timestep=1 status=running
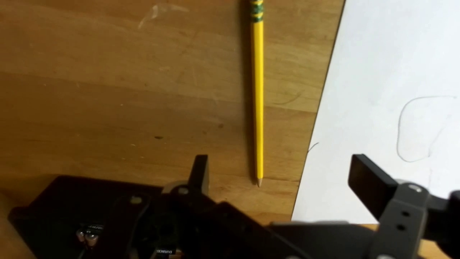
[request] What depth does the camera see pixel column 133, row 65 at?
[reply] 173 mm
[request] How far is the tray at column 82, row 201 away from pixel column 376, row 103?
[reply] 253 mm
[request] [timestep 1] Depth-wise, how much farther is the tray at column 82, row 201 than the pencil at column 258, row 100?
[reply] 46 mm
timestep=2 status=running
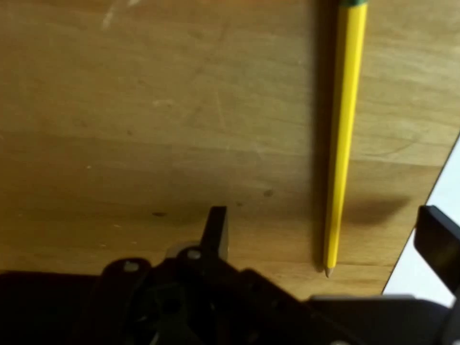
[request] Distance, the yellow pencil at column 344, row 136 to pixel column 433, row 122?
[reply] 34 mm
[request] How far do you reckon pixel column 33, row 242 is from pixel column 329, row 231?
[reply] 155 mm
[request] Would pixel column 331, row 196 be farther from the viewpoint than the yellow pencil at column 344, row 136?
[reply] yes
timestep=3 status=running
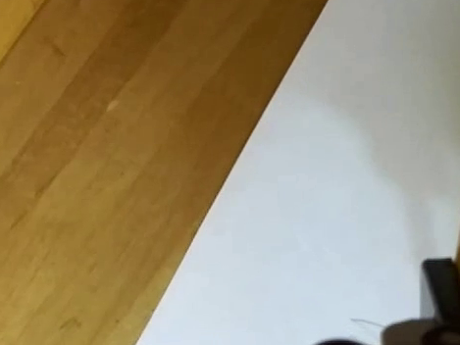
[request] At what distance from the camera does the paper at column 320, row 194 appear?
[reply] 237 mm
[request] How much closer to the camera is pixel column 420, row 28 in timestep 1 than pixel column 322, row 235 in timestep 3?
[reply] 77 mm
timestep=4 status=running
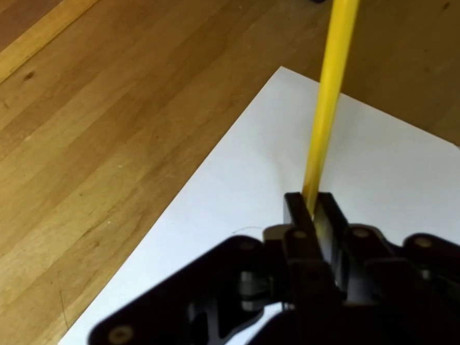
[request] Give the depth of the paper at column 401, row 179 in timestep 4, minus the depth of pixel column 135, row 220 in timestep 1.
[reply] 111 mm
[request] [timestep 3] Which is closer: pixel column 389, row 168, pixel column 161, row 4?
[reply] pixel column 389, row 168
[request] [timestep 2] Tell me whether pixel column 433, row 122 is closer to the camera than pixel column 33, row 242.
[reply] yes
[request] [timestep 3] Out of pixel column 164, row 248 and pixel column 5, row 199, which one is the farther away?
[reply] pixel column 5, row 199
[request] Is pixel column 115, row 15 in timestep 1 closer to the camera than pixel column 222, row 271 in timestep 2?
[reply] no
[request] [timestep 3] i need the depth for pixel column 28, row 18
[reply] 330 mm
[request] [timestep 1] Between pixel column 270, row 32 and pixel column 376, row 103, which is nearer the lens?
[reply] pixel column 270, row 32
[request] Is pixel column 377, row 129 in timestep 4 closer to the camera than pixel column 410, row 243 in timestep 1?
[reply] no
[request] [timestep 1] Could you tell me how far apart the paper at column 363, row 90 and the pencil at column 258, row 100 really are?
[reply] 73 mm
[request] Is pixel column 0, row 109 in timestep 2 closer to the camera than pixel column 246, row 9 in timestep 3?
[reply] yes
